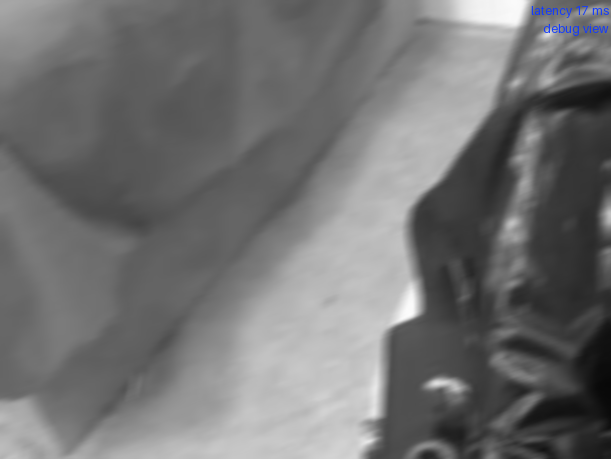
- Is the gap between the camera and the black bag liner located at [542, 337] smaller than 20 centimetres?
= Yes.
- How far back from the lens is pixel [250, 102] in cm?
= 67.3
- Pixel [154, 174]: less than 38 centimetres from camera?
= No.
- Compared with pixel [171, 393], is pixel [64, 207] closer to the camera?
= Yes.
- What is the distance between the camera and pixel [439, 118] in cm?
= 86.1
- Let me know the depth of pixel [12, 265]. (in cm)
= 48.4
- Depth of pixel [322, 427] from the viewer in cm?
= 56.4
